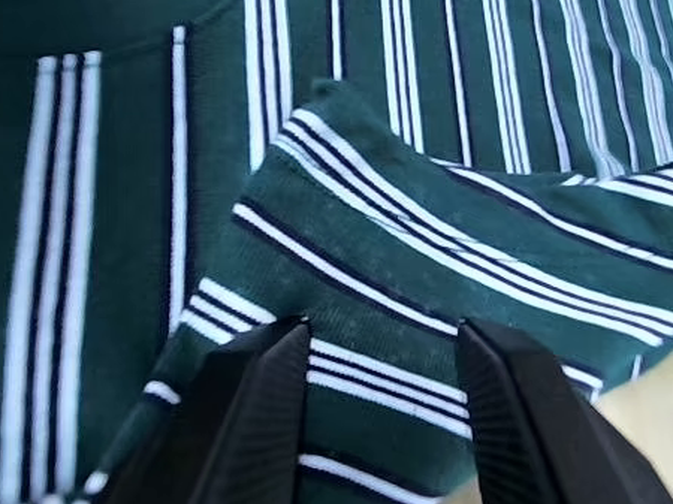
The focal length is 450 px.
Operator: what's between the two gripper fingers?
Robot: part of the striped fabric
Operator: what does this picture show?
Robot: a close-up of dark green fabric with white and navy stripes, with two black gripper fingers in front of it.
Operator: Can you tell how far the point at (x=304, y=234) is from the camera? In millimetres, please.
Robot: 113 mm
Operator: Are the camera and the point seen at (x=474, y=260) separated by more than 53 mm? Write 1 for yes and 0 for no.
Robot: 1
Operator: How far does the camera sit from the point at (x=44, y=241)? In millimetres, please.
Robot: 102 mm
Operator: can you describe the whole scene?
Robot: a dark green fabric item with white and navy stripes fills most of the view, with part of it folded over. two black gripper fingers reach in from the bottom, and a bit of a pale tan surface shows at the lower right.
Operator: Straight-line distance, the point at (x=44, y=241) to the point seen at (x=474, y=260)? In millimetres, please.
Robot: 101 mm
